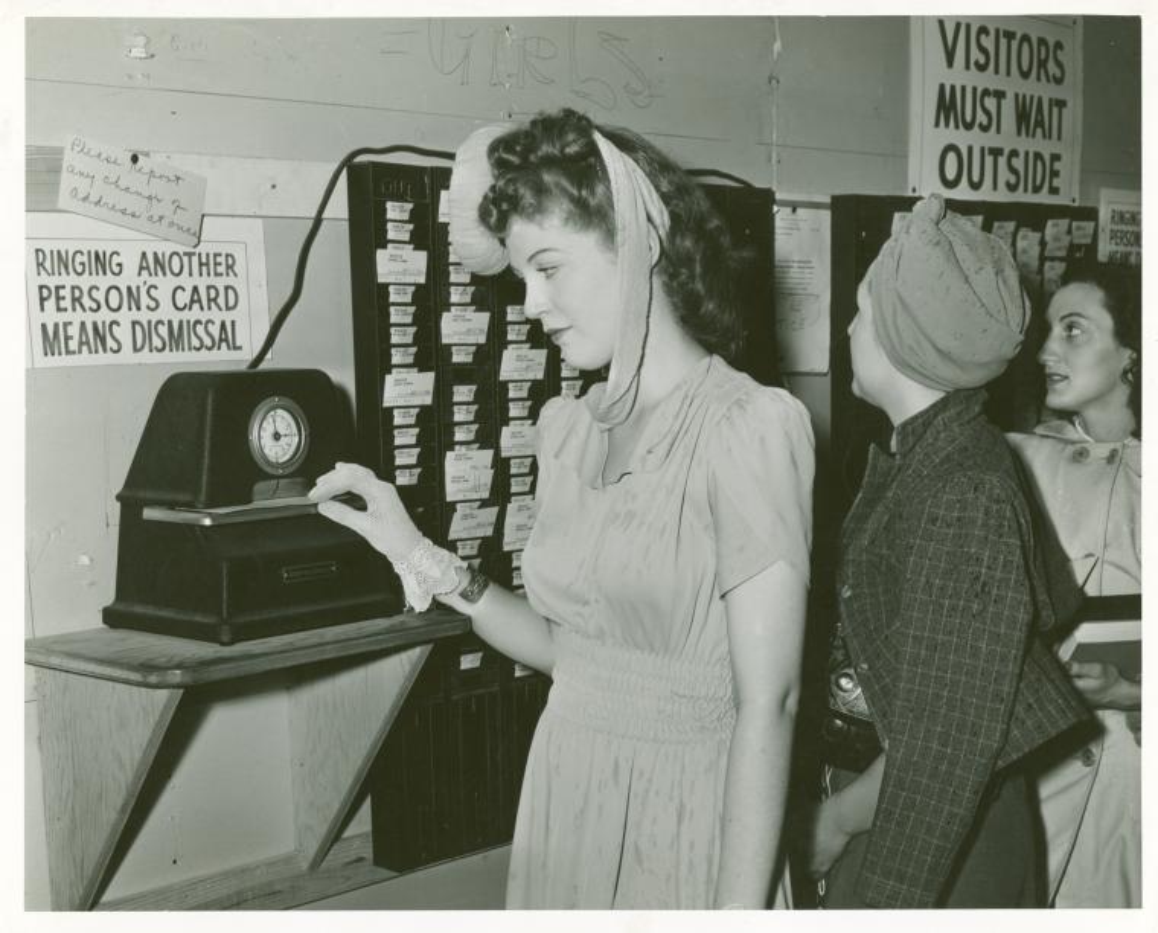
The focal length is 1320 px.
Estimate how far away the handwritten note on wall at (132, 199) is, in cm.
221.9
